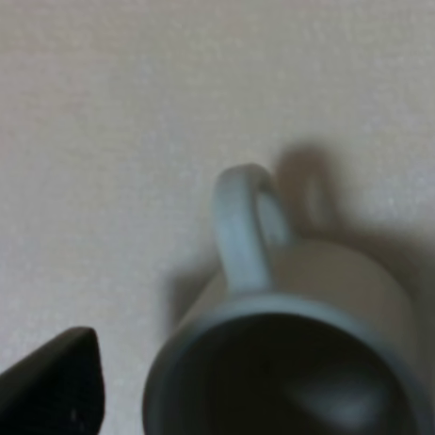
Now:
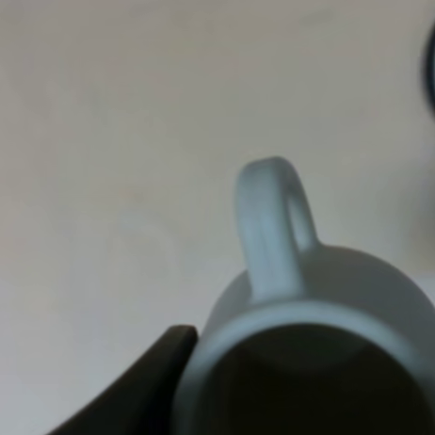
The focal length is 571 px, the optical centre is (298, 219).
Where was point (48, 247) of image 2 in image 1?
[152, 269]
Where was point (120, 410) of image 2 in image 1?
on the gripper
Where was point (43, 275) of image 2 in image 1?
[140, 325]
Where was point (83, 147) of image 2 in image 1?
[242, 48]
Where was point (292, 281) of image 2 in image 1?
moved
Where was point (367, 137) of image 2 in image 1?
out of view
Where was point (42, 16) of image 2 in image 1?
out of view
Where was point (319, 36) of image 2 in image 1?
out of view
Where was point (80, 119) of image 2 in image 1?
out of view
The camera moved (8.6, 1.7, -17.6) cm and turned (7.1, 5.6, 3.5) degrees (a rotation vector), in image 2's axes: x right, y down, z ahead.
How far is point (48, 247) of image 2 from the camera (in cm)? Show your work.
Match in image 1: (152, 269)
Lens distortion: small
Corrected for the turn = (152, 269) rotated by (-7.1, -5.6, -3.5) degrees = (93, 355)
Parallax in y = 355 − 247 = 108 px
Pixels from centre = 355 − 219 = 136 px
Depth = (focal length × move down − pixels from centre × move ahead) ÷ parallax = (571 × 1.7 − 136 × (-17.6)) ÷ 108 = (970.7 − (-2393.6)) ÷ 108 = 3364.3 ÷ 108 = 31.2 cm
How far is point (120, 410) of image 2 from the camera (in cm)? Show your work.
Match in image 1: it moves with the camera, so can't triangulate
Depth by eye ≈ 8.1 cm
